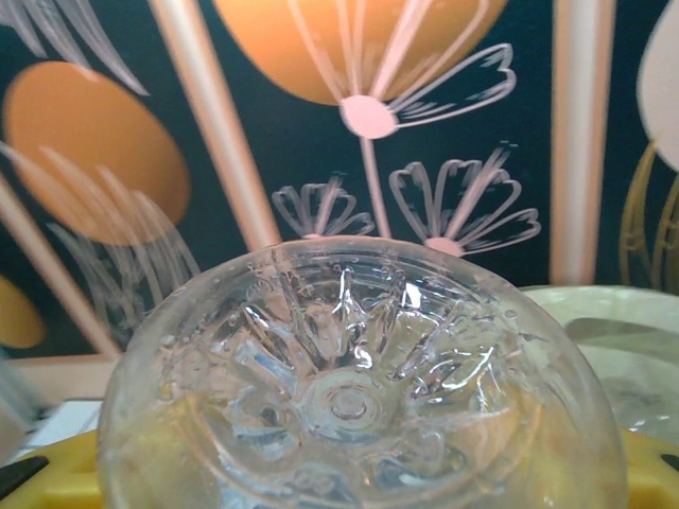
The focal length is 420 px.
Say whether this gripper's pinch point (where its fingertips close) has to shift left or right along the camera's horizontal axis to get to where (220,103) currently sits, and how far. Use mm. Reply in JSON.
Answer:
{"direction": "left", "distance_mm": 126}

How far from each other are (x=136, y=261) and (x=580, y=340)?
536 mm

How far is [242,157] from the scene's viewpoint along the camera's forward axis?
18.27 inches

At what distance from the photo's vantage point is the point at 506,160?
41.5cm

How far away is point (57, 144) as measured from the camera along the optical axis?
1.630 ft

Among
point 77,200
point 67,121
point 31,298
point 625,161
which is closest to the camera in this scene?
point 625,161

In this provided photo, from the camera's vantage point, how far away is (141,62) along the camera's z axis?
426mm

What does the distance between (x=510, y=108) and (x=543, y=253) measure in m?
0.168

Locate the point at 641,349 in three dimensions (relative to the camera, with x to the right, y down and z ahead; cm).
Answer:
(21.8, 6.5, 29.9)

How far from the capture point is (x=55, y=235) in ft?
1.900

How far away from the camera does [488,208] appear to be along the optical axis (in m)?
0.446

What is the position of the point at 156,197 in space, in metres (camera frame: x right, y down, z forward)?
(-0.225, -0.075, 0.513)

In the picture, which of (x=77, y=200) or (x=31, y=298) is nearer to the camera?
(x=77, y=200)

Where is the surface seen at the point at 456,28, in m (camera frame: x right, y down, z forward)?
(0.102, -0.201, 0.361)

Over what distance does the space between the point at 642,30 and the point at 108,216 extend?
60.0 cm

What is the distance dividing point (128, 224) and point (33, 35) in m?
0.222

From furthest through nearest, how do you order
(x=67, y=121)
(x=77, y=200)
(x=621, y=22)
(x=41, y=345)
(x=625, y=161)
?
(x=41, y=345) → (x=77, y=200) → (x=67, y=121) → (x=625, y=161) → (x=621, y=22)

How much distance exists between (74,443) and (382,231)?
0.430m

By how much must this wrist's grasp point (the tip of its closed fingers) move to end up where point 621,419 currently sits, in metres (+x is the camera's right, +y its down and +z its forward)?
(0.206, 0.084, 0.213)

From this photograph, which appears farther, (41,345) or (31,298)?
(41,345)

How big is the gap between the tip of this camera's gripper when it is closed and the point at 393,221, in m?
0.394

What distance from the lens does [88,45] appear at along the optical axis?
1.397 ft

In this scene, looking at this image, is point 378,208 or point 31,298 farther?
point 31,298

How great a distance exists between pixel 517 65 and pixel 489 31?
3.9 centimetres

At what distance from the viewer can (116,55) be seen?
0.427m

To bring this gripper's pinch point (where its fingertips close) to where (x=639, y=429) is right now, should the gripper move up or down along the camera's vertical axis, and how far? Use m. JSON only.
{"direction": "down", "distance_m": 0.089}

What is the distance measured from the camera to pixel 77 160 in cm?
50.4
